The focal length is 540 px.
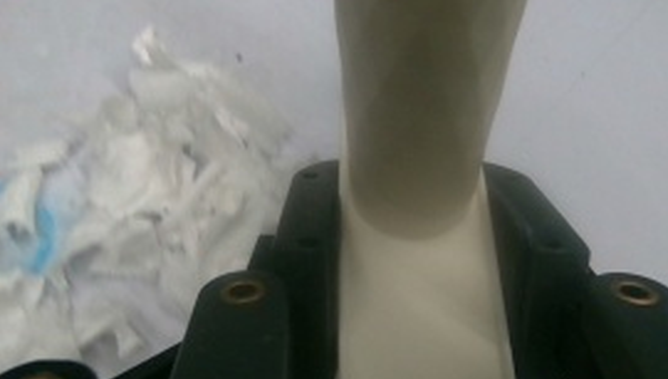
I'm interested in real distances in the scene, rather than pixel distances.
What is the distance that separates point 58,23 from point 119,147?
0.071 m

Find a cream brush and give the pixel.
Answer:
[421, 117]

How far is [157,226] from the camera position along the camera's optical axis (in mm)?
171

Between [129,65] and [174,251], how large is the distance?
85 mm

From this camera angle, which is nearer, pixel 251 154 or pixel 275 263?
pixel 275 263

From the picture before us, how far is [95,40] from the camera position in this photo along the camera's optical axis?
8.52 inches

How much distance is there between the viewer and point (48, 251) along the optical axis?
0.164 meters

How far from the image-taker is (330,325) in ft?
0.259

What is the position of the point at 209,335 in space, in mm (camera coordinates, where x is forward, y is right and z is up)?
(64, -15, -17)

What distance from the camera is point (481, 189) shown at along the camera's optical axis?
9.9 cm

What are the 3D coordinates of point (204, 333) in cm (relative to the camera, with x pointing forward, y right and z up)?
(6.4, -1.5, -1.7)

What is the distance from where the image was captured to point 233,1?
0.243 m

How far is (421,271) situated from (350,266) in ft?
0.038

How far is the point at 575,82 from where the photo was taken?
9.78 inches

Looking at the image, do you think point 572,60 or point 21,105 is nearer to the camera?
point 21,105

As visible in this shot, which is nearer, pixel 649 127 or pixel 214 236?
pixel 214 236

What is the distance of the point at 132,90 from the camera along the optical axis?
0.204 meters

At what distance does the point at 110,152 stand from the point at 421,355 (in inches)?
5.71
